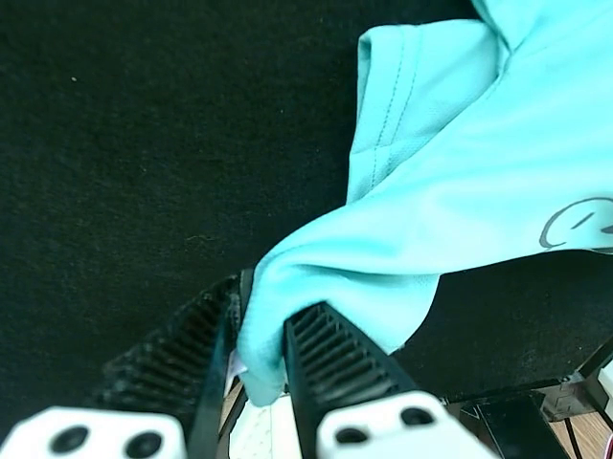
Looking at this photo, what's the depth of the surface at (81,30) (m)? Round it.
about 0.16 metres
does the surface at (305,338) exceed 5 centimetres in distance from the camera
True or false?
true
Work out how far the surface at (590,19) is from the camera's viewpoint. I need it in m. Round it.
about 0.15 metres
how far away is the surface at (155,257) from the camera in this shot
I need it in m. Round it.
about 0.20 metres
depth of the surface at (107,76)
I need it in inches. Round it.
about 6 inches
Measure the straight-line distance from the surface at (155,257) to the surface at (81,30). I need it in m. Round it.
about 0.10 metres
